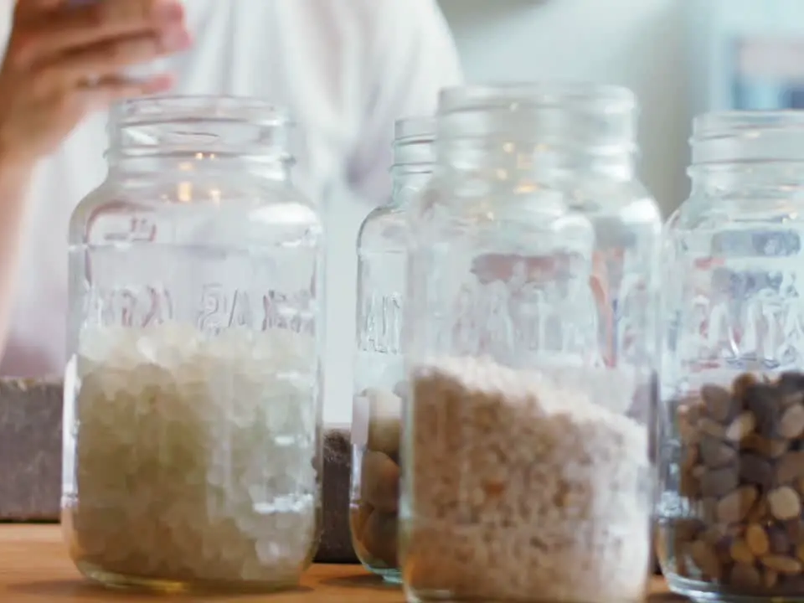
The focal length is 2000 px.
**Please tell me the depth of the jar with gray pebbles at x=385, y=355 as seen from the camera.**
76.7 cm

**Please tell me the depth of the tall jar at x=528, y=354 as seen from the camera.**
65.3 cm

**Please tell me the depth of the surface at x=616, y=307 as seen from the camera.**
65.8 cm

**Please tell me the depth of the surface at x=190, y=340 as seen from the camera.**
70.2 cm

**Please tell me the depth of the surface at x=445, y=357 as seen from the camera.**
65.7 cm

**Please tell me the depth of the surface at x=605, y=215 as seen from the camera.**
65.6 cm

